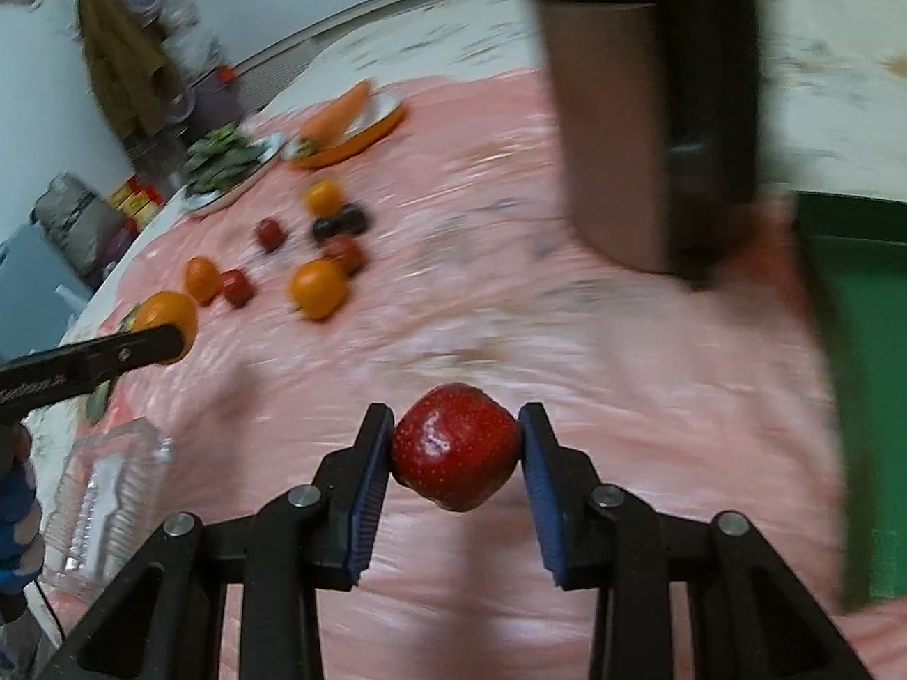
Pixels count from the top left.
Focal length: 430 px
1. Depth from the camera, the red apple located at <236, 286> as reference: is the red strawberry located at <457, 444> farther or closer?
Closer
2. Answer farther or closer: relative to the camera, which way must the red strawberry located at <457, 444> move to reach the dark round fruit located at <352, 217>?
Farther
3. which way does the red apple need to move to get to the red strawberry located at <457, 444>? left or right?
Right
